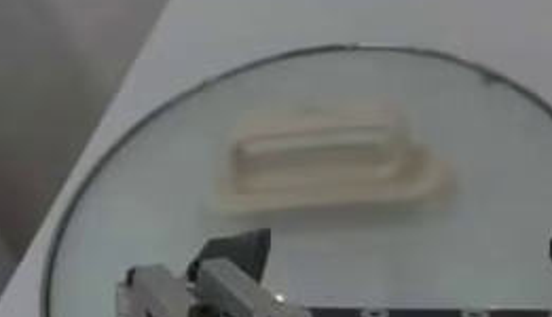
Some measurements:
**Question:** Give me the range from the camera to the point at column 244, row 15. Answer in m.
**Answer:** About 0.518 meters from the camera.

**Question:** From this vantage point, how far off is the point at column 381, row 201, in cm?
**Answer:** About 32.6 centimeters.

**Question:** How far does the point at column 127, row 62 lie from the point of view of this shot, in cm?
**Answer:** Roughly 81.6 centimeters.

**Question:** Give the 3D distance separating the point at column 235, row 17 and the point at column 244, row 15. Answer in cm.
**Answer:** approx 0.7 centimeters

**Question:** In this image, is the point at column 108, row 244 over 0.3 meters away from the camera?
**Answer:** Yes.

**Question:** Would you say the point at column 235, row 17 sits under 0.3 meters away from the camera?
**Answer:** No.

